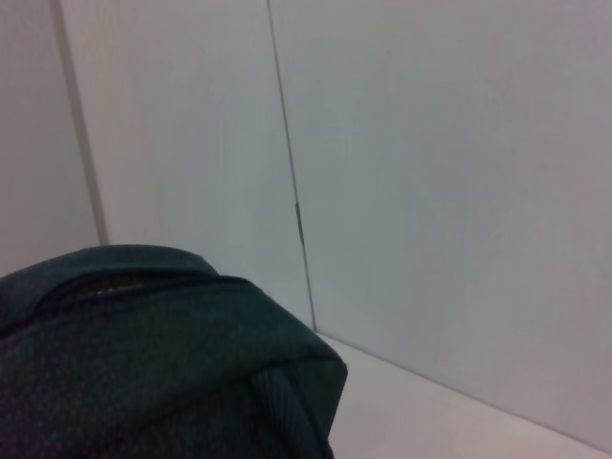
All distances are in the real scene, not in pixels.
* **Distance (pixel (212,34), pixel (450,114)):** 30.6 centimeters.
* **pixel (512,91) depth (from camera):** 34.9 centimeters.
* **pixel (53,202) depth:** 110.7 centimeters.
* **pixel (512,91) ↔ pixel (53,202) distance:** 97.4 centimeters.
